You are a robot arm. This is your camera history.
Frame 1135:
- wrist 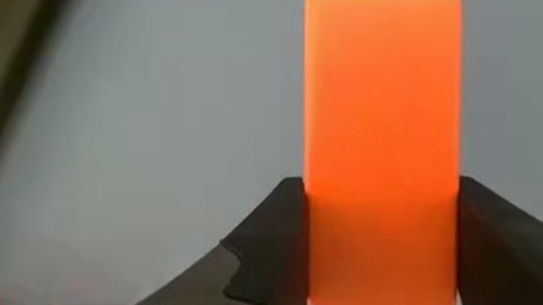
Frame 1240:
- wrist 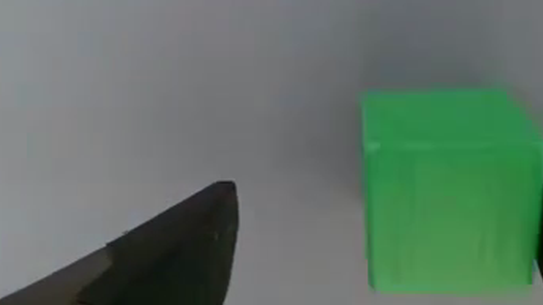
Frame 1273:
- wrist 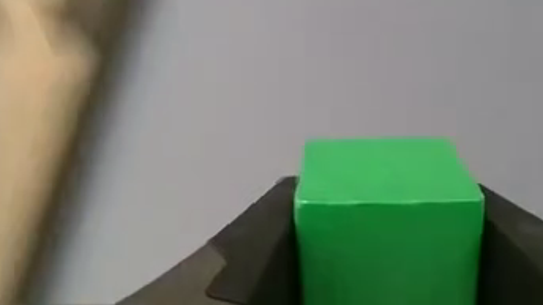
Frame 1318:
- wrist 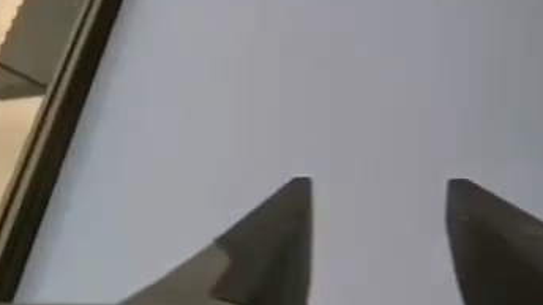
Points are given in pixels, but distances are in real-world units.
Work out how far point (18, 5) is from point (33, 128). The 3D distance between point (18, 5) and point (33, 128) comes to 216.2 centimetres.
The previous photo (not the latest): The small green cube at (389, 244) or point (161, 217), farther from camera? From the camera's viewpoint, the farther of the small green cube at (389, 244) and point (161, 217) is point (161, 217).
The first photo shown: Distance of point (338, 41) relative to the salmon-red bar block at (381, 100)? The vector from the salmon-red bar block at (381, 100) to point (338, 41) has a length of 1.4 centimetres.
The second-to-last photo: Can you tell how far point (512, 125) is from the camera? Along the camera's viewing axis, point (512, 125) is 22.6 centimetres out.
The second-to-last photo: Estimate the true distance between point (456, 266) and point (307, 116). The direct distance between point (456, 266) and point (307, 116) works out to 21.2 centimetres.
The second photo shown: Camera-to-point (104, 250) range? Point (104, 250) lies at roughly 7.8 centimetres from the camera.
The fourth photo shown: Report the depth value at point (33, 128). From where the picture was taken, point (33, 128) is about 37.2 centimetres away.
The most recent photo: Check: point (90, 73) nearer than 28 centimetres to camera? No
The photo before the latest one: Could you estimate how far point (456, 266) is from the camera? The photo places point (456, 266) at a depth of 8.0 centimetres.
